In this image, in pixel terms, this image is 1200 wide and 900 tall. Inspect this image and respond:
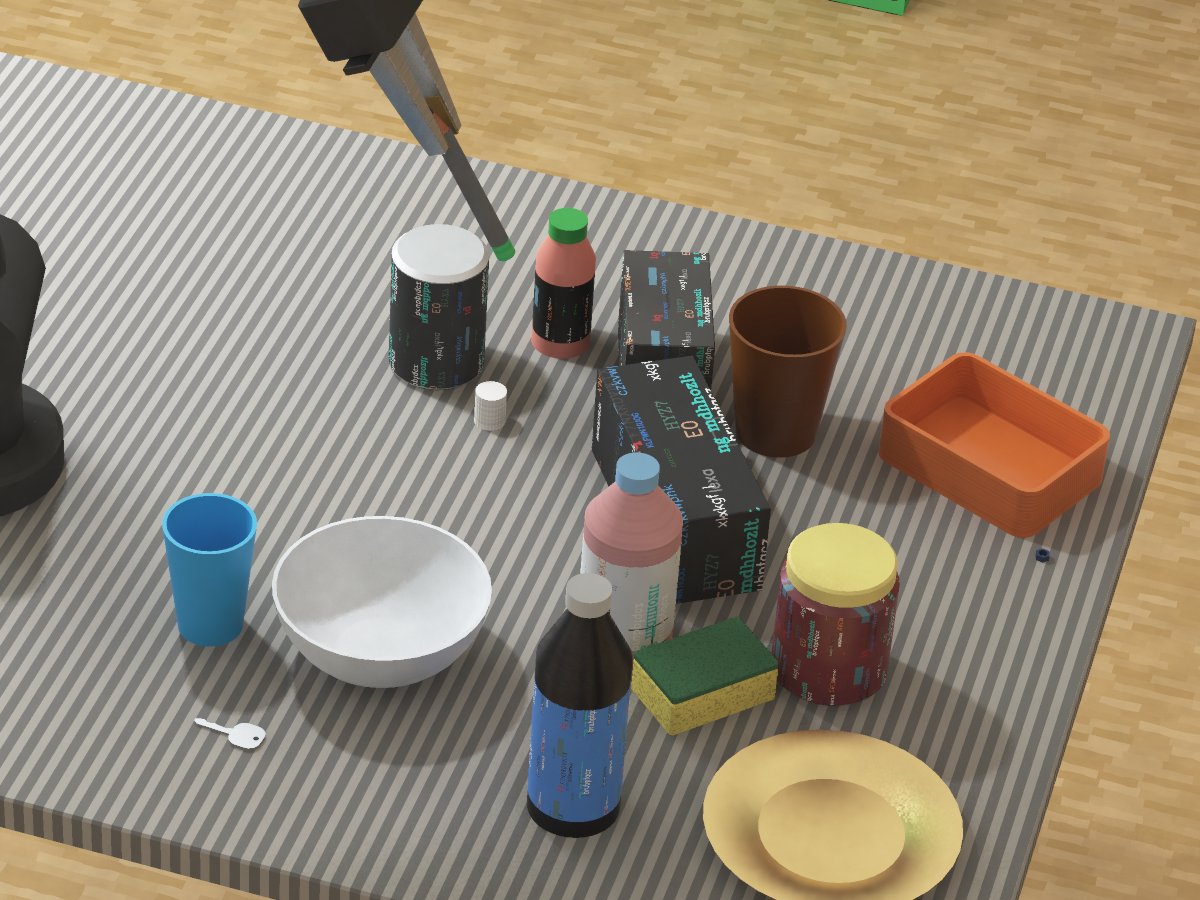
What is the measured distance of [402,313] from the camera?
2991mm

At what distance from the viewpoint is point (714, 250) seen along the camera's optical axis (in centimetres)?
319.1

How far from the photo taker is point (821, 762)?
8.914 feet

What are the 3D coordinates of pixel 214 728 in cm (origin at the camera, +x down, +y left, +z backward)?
(19.2, 26.6, -271.9)

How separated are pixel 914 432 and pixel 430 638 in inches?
16.37

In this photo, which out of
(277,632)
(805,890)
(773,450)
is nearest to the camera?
(805,890)

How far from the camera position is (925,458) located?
9.707 feet

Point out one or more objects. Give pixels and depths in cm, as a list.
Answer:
- marker (475, 195): 275.2 cm
- bottle (579, 715): 258.8 cm

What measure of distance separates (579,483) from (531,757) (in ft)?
1.174

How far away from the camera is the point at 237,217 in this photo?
3189 mm

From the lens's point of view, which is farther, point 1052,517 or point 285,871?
point 1052,517

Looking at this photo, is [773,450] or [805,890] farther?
[773,450]

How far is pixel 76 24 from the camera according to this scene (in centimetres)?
468.9

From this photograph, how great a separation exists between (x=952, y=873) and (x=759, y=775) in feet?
0.493

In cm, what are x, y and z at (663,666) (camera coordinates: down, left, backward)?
(15.1, -4.4, -274.4)

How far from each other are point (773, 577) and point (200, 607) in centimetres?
42.5

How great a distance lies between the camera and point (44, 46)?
464.9 centimetres

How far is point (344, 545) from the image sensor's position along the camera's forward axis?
2814 millimetres
